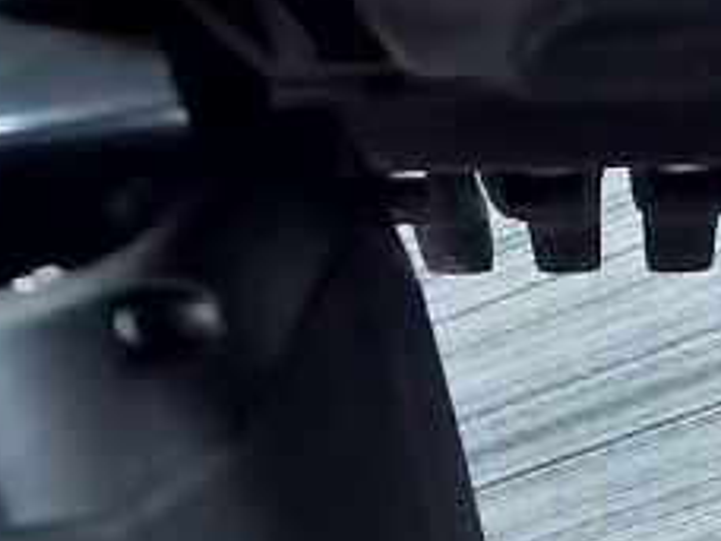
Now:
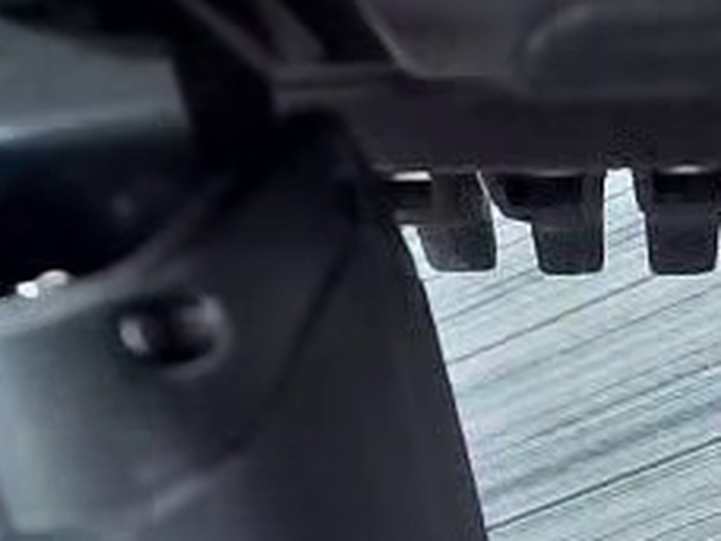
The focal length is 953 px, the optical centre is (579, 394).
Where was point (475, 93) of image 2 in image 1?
on the gripper
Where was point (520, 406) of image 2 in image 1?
hidden
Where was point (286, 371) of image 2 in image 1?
on the gripper
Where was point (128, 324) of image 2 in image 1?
on the gripper
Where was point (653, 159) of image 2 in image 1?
on the gripper
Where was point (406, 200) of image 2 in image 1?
on the gripper
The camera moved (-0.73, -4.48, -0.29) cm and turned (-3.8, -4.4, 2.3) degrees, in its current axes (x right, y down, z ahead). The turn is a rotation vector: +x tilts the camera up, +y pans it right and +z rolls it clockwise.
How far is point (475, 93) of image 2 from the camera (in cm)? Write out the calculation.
Match in image 1: it moves with the camera, so can't triangulate
Depth ≈ 6.0 cm
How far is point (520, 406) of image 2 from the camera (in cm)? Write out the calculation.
Match in image 1: hidden, so can't triangulate
Depth ≈ 63.0 cm
